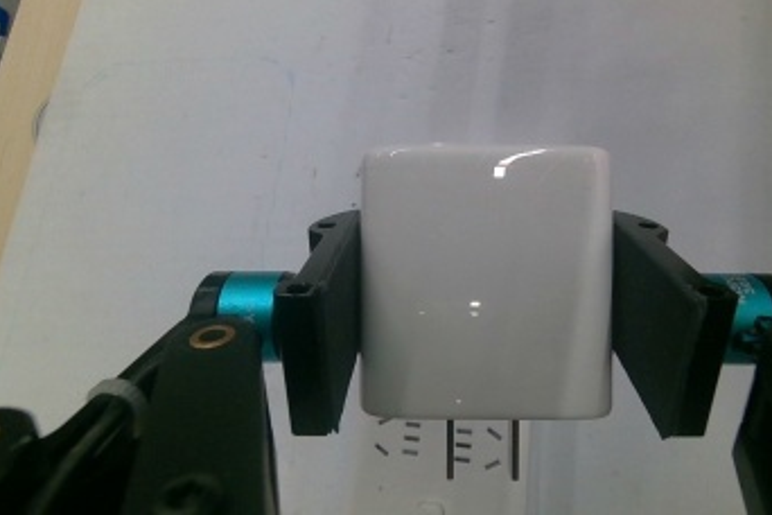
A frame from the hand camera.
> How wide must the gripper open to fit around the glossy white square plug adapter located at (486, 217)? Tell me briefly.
roughly 4.7 centimetres
